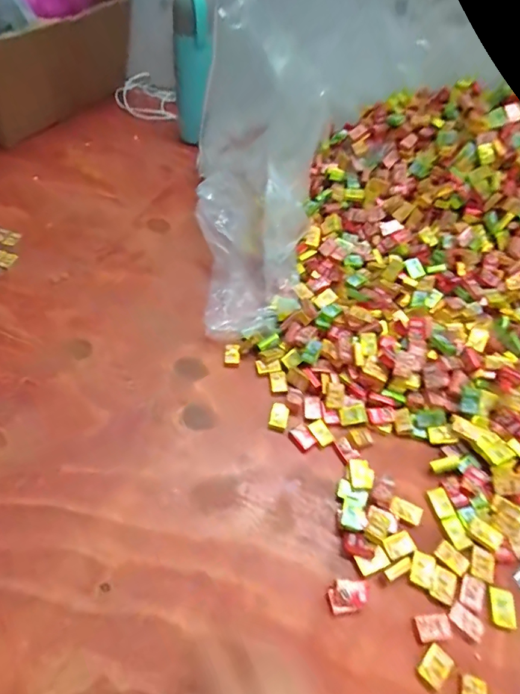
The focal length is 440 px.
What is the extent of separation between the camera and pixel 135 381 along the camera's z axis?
46.3 centimetres

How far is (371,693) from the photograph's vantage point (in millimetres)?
326

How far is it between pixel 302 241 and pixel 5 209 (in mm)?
425

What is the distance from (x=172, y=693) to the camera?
0.32 m

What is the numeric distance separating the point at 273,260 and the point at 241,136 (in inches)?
10.27

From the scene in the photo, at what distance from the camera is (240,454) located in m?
0.43

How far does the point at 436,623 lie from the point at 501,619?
0.179ft

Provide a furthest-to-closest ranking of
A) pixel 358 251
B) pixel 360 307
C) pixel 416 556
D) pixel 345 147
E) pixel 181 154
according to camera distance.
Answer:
pixel 181 154, pixel 345 147, pixel 358 251, pixel 360 307, pixel 416 556

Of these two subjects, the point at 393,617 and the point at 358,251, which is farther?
the point at 358,251

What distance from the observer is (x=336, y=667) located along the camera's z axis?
334 millimetres

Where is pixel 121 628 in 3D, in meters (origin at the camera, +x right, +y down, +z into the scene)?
(-0.105, 0.213, 0.338)

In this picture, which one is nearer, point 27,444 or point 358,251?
point 27,444

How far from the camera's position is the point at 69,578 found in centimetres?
35.6

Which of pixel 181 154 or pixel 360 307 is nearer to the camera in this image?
pixel 360 307

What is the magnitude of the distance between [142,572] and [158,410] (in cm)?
14.5

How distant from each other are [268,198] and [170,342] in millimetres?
207

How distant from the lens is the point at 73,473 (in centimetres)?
40.6

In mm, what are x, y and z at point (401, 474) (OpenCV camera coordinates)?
(135, 121, 431)

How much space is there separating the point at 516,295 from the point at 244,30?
1.470 ft

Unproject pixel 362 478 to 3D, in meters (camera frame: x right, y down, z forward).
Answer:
(0.092, 0.118, 0.407)

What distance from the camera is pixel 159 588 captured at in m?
0.36

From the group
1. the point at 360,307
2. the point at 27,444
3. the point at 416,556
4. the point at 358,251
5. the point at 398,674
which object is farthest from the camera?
the point at 358,251

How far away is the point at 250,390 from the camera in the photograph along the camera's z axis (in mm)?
475
